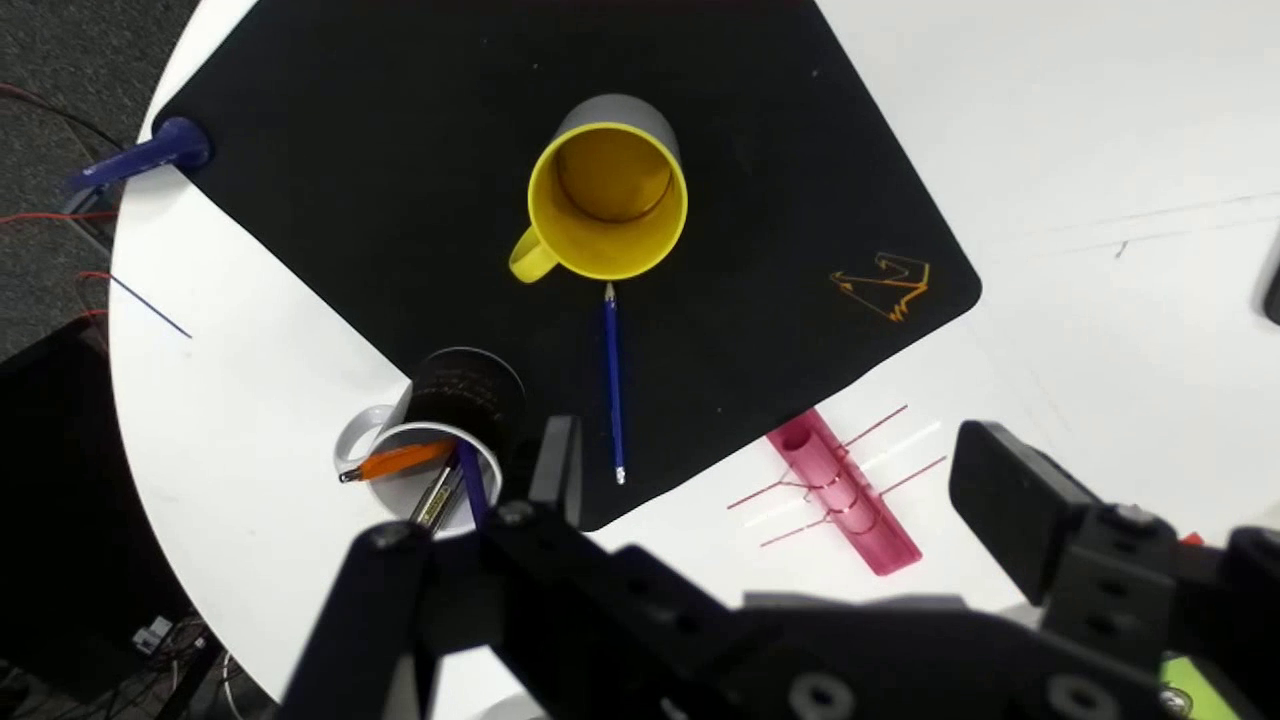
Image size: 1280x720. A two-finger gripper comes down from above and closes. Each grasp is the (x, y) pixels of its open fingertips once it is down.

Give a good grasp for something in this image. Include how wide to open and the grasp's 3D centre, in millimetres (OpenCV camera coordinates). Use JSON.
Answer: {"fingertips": [[817, 516], [883, 484]], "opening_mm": 59, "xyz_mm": [179, 115, 556]}

